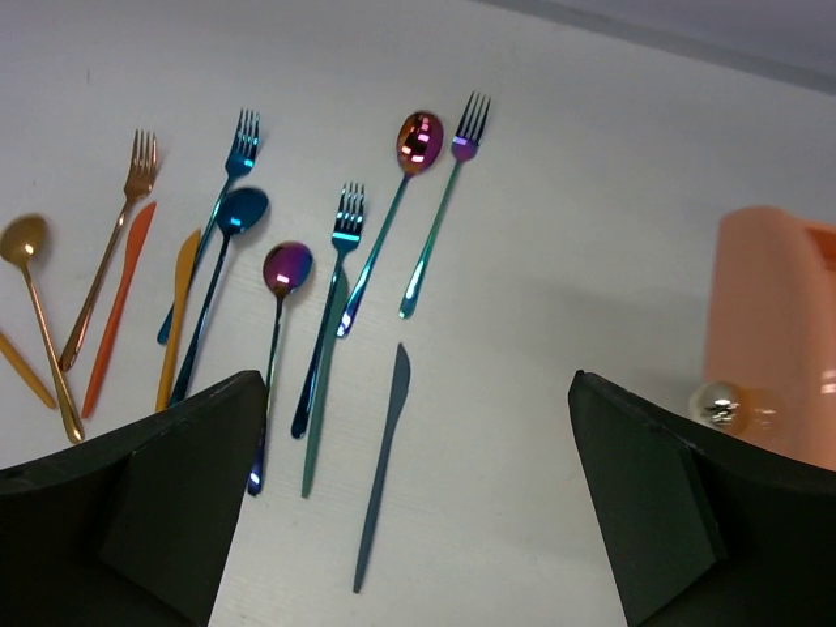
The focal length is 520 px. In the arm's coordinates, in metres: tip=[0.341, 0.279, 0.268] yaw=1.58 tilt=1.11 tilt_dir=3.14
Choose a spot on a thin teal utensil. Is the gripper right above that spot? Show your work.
Thin teal utensil: at (465, 144)
Spot straight below the gripper: (415, 421)
Gap right in the image ~ 0.046 m
Gap up in the image ~ 0.239 m
Image right, in the arm's axes = (cos(yaw), sin(yaw)) = (cos(1.58), sin(1.58)) = (-0.009, 1.000)
Image up, in the arm's axes = (-sin(yaw), cos(yaw)) = (-1.000, -0.009)
Move = gap right * image right + gap up * image up = 0.046 * (-0.009, 1.000) + 0.239 * (-1.000, -0.009) = (-0.239, 0.044) m
Goal = tip + move = (0.341, 0.279) + (-0.239, 0.044) = (0.102, 0.323) m
Distance to move = sqrt((-0.239)**2 + 0.044**2) = 0.243 m
Lined up (within 0.02 m)? 0.243 >= 0.02, so no
